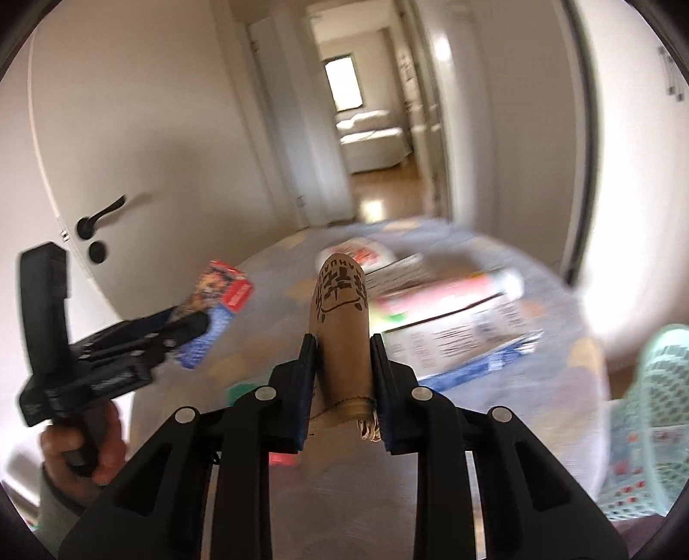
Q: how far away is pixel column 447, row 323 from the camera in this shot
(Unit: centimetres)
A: 20.6 cm
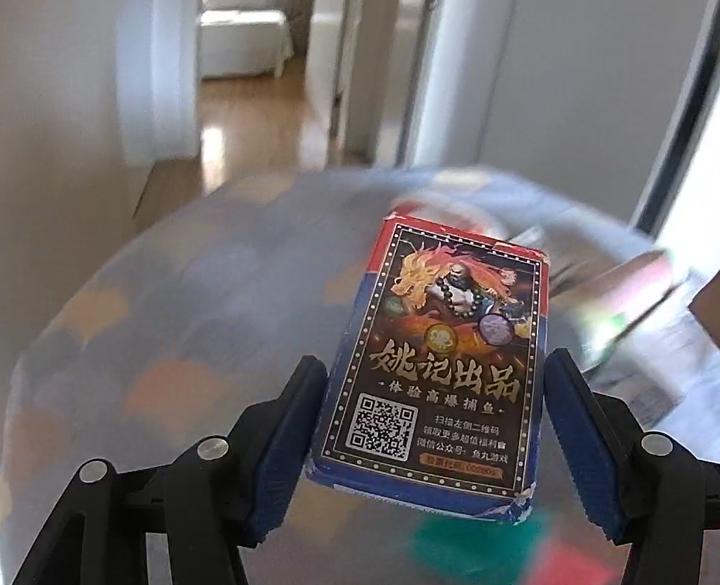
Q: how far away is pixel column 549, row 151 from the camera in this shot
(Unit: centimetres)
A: 79.3 cm
